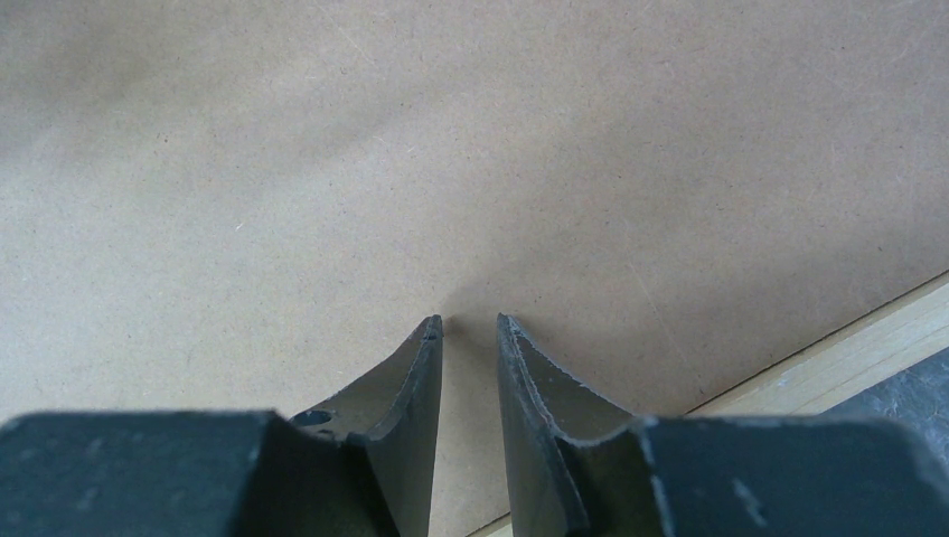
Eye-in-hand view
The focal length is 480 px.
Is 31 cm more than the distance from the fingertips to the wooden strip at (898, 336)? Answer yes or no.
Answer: Yes.
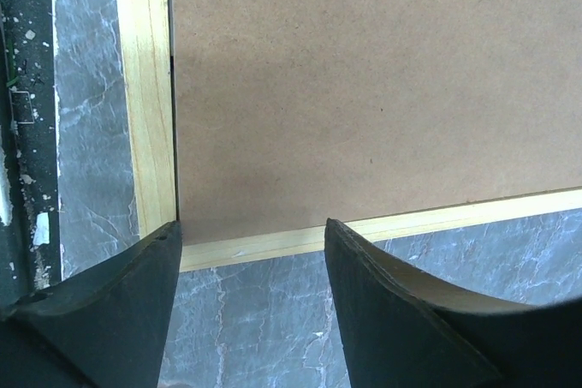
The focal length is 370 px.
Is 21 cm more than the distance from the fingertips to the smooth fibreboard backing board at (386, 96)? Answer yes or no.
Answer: Yes.
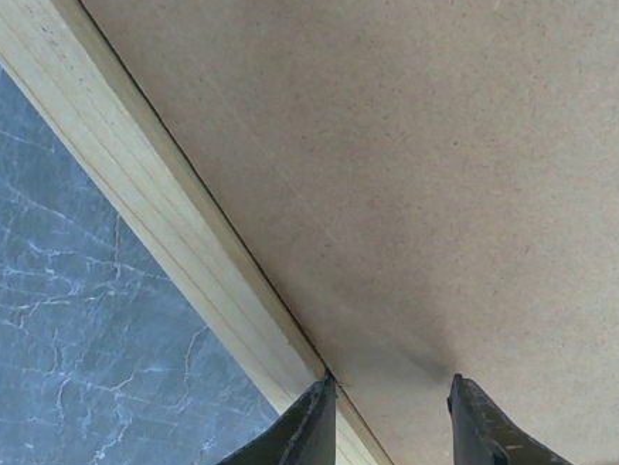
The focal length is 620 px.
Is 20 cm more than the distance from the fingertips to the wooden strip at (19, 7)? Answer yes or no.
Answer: Yes.
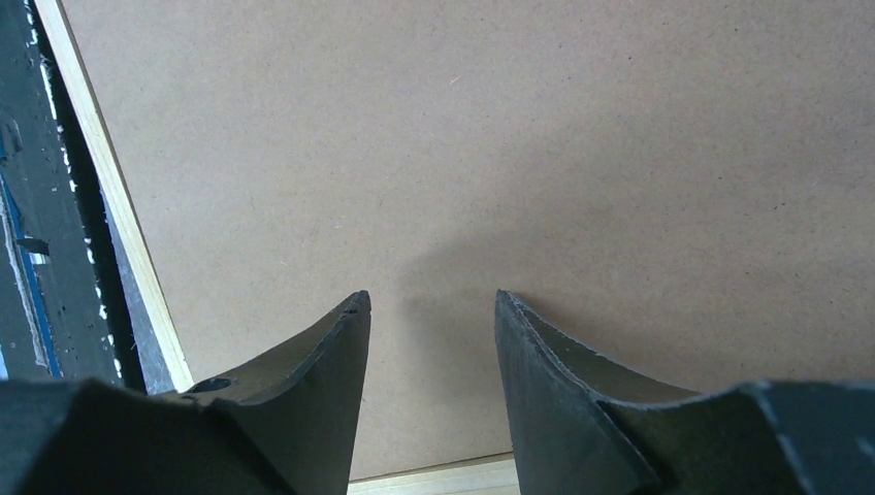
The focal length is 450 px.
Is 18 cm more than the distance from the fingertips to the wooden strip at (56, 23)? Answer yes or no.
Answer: No.
